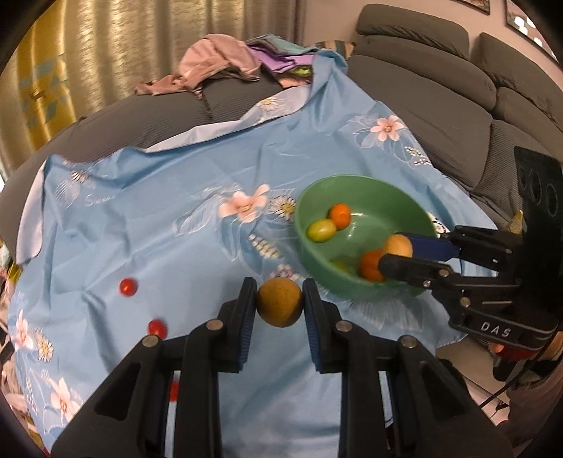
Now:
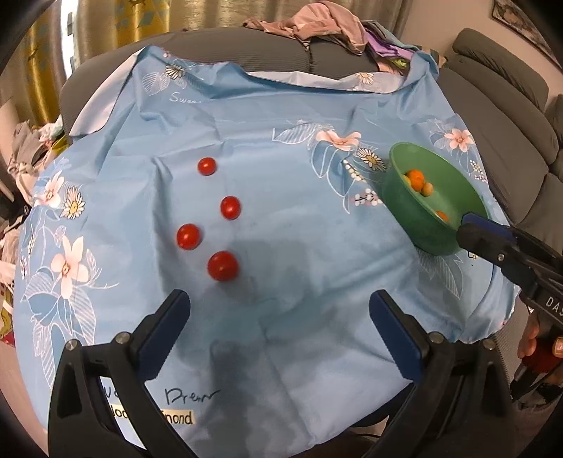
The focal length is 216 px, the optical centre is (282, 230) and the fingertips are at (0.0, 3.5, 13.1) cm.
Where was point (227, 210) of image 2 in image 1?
[154, 334]
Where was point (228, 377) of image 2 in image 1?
out of view
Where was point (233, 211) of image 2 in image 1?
[160, 335]
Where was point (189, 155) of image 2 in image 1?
[110, 279]
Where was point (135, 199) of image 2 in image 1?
[85, 336]
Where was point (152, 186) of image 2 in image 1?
[91, 326]
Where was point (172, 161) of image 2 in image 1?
[100, 290]
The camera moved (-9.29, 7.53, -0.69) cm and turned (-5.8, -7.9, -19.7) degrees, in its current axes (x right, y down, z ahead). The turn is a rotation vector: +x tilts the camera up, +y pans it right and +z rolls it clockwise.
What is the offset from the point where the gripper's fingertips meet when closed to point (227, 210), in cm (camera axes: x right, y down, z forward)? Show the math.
Same point in image 1: (154, 334)
Lens distortion: too large to triangulate
Depth by eye: about 24.8 cm
Right of the camera: about -6.5 cm
Down from the camera: about -2.4 cm
Offset = (right, down, depth) - fingertips = (-6.5, -2.4, 24.8) - (0.0, 3.5, 13.1) = (-6.5, -5.9, 11.7) cm
Is that point where the fingertips would close? no
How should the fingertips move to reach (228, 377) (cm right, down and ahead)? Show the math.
Same point in image 1: out of view, so can't triangulate
Depth by eye: about 13.8 cm
Right of the camera: about -4.3 cm
Down from the camera: about 11.7 cm
Offset = (right, down, depth) - fingertips = (-4.3, 11.7, 13.8) - (0.0, 3.5, 13.1) = (-4.3, 8.2, 0.7) cm
Is that point where the fingertips would close? no
